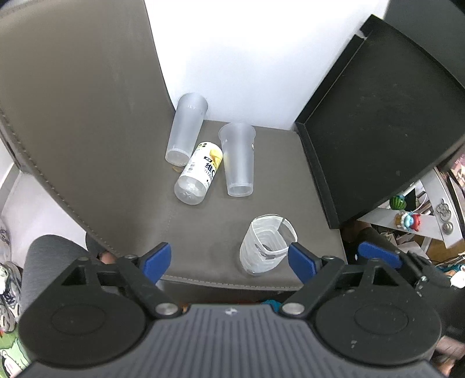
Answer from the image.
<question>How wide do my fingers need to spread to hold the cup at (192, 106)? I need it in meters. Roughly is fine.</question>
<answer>0.06 m</answer>
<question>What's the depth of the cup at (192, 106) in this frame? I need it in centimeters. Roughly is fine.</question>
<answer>49 cm</answer>
